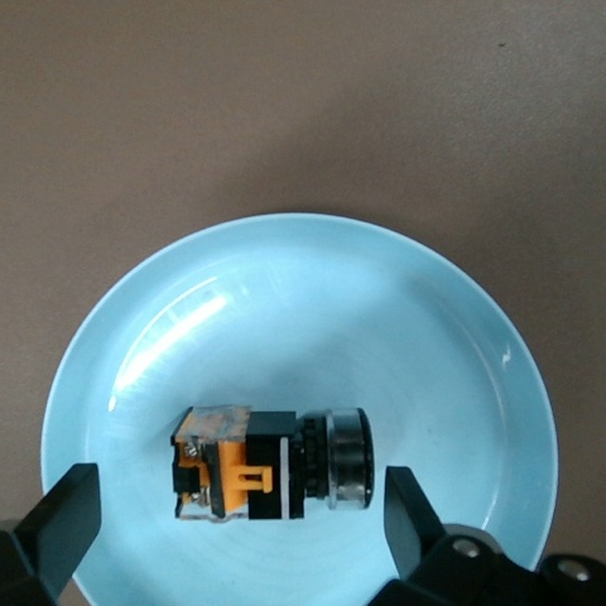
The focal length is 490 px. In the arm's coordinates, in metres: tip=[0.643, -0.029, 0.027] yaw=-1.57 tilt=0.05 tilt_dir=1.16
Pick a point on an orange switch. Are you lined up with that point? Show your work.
Orange switch: at (264, 472)
Spot straight below the gripper: (242, 493)
Error right in the image: about 0.008 m
Error up in the image: about 0.011 m
Image right, in the arm's axes = (cos(yaw), sin(yaw)) = (cos(-1.57), sin(-1.57)) = (0.001, -1.000)
Image up, in the arm's axes = (-sin(yaw), cos(yaw)) = (1.000, 0.001)
Move = error right * image right + error up * image up = 0.008 * (0.001, -1.000) + 0.011 * (1.000, 0.001) = (0.011, -0.008) m
Target = tip + move = (0.643, -0.029) + (0.011, -0.008) = (0.654, -0.037) m
Length of the move = sqrt(0.011^2 + (-0.008)^2) = 0.014 m
Lined up (within 0.02 m)? 0.014 < 0.02, so yes
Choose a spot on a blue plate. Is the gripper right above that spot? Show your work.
Blue plate: at (471, 330)
Spot straight below the gripper: (242, 493)
Error right in the image: about 0.081 m
Error up in the image: about 0.053 m
Image right, in the arm's axes = (cos(yaw), sin(yaw)) = (cos(-1.57), sin(-1.57)) = (0.001, -1.000)
Image up, in the arm's axes = (-sin(yaw), cos(yaw)) = (1.000, 0.001)
Move = error right * image right + error up * image up = 0.081 * (0.001, -1.000) + 0.053 * (1.000, 0.001) = (0.053, -0.081) m
Target = tip + move = (0.643, -0.029) + (0.053, -0.081) = (0.696, -0.110) m
Length of the move = sqrt(0.053^2 + (-0.081)^2) = 0.097 m
Lined up (within 0.02 m)? 0.097 >= 0.02, so no
